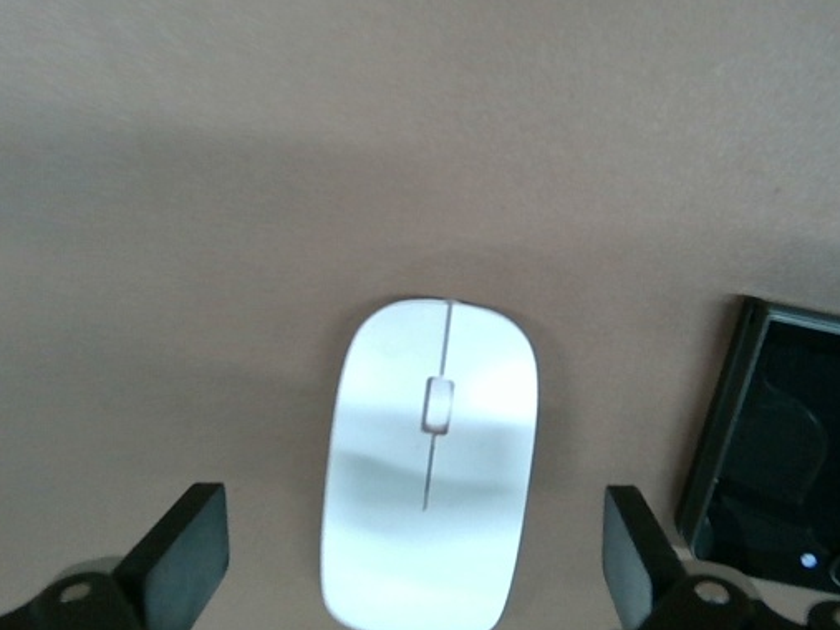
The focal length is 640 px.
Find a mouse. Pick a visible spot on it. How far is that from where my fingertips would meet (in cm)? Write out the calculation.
Where the fingertips would meet: at (415, 525), depth: about 16.4 cm
Mouse: at (438, 392), depth: about 17.5 cm
Forward = object depth - fingertip depth = 17.5 - 16.4 = 1.1 cm
Right of the fingertips: about 0.6 cm
Down from the fingertips: about -3.2 cm
Total distance = sqrt(forward^2 + right^2 + down^2) = sqrt(1.1^2 + 0.6^2 + (-3.2)^2) = 3.4 cm
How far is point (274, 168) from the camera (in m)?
0.19
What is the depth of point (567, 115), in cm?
18.1
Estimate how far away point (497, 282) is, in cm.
19.0
